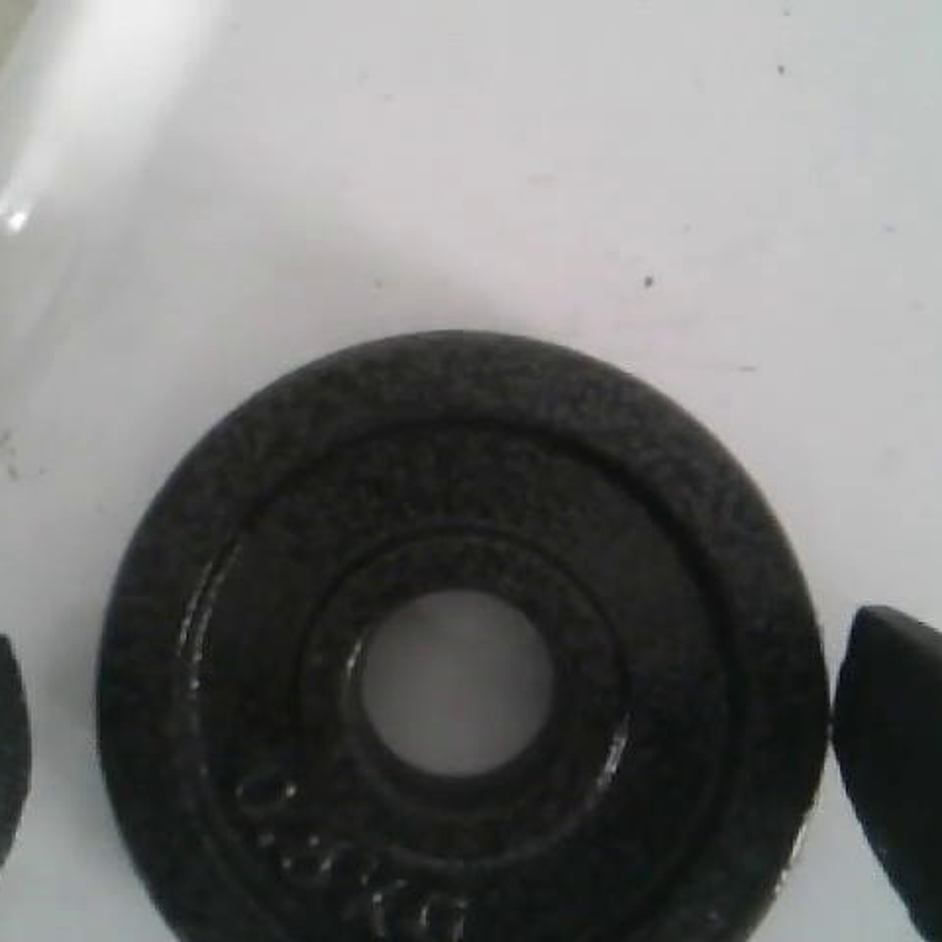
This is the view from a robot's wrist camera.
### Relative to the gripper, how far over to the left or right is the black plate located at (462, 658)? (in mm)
5 mm to the right

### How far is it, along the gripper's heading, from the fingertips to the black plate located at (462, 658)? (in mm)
11 mm

